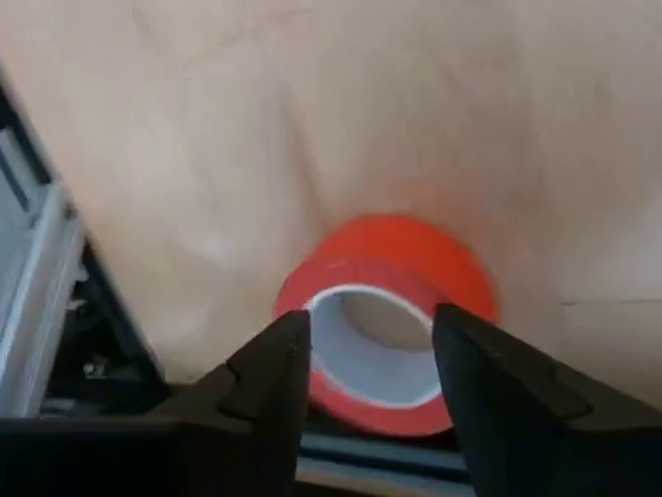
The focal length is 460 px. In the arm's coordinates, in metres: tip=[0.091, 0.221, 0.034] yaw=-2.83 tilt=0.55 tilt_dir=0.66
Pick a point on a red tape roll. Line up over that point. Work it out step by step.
Red tape roll: at (389, 326)
Going straight down, the gripper lands at: (383, 306)
Error right in the picture ≈ -0.006 m
Error up in the picture ≈ -0.025 m
Picture right, in the arm's axes = (cos(yaw), sin(yaw)) = (cos(-2.83), sin(-2.83)) = (-0.952, -0.307)
Picture up, in the arm's axes = (-sin(yaw), cos(yaw)) = (0.307, -0.952)
Move = error right × picture right + error up × picture up = -0.006 × (-0.952, -0.307) + (-0.025) × (0.307, -0.952) = (-0.002, 0.026) m
Target = tip + move = (0.091, 0.221) + (-0.002, 0.026) = (0.089, 0.247) m
Length of the move = √((-0.002)² + 0.026²) = 0.026 m
Already lined up (within 0.02 m)? 0.026 ≥ 0.02, so no
